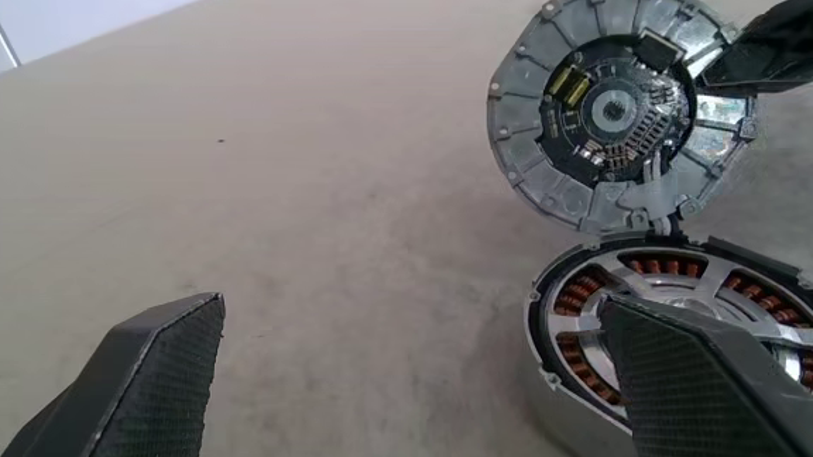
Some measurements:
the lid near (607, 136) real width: 8.0 centimetres
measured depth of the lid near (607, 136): 18.4 centimetres
